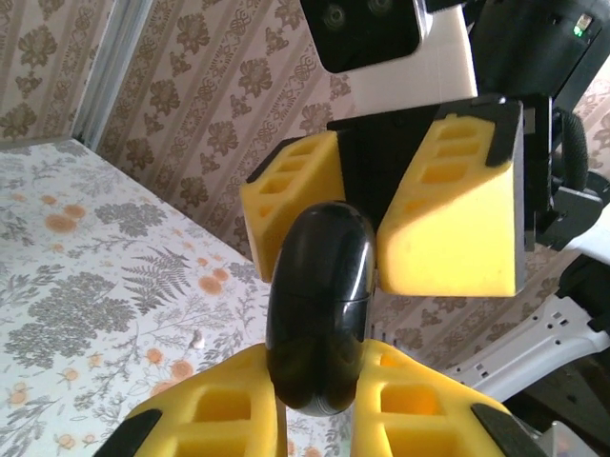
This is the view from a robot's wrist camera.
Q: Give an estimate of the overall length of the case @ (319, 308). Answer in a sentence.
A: Measured along its longest side, the case @ (319, 308) is about 4.3 centimetres.
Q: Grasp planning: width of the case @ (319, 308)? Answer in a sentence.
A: The physical width of the case @ (319, 308) comes out to 1.9 centimetres.
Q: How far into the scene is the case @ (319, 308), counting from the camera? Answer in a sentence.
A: The depth of the case @ (319, 308) is 6.7 centimetres.
